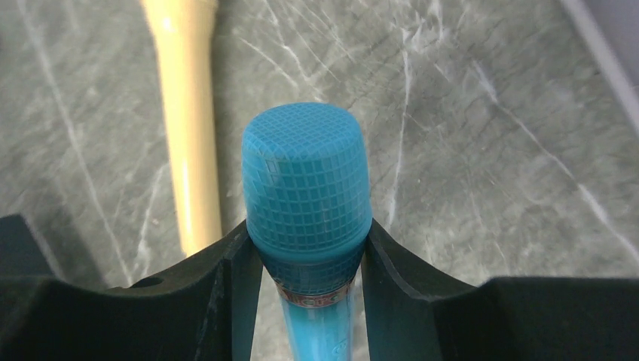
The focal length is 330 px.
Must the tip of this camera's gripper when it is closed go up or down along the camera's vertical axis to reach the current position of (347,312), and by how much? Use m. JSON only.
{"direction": "down", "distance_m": 0.037}

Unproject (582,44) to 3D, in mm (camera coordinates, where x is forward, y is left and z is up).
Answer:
(207, -164, 86)

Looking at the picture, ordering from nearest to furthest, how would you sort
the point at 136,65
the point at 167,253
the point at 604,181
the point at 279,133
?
the point at 279,133 → the point at 604,181 → the point at 136,65 → the point at 167,253

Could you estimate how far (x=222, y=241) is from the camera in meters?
0.11

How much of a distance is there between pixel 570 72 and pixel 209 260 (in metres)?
0.24

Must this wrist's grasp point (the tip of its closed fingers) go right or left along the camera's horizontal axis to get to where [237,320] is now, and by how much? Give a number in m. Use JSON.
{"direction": "left", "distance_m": 0.020}

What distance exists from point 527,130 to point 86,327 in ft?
0.82

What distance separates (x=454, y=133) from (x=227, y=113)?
0.562 ft

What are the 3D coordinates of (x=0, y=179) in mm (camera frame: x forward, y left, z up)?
(310, 312, 0)

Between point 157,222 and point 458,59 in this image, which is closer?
point 458,59

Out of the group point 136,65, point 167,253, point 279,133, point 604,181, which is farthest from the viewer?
point 167,253

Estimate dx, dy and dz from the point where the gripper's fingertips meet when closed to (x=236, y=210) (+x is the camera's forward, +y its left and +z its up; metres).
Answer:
(0.120, 0.068, -0.007)

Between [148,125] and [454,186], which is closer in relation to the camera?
[454,186]

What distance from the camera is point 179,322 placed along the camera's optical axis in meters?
0.06

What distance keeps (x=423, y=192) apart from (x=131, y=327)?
0.21 meters

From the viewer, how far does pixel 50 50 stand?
11.00 inches

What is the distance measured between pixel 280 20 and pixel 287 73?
38 mm

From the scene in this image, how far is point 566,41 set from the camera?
20.8cm

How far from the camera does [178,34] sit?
0.22 metres

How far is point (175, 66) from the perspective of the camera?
0.22 m

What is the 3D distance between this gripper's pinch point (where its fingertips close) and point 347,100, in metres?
0.12

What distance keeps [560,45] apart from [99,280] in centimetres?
42.0

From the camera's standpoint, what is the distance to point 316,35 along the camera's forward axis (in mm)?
236

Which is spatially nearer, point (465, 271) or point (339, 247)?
point (339, 247)

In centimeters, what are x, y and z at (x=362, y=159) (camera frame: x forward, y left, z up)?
(10.1, -1.1, 0.6)

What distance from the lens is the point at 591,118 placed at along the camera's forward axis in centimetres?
21.2

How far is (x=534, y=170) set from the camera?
0.731 ft
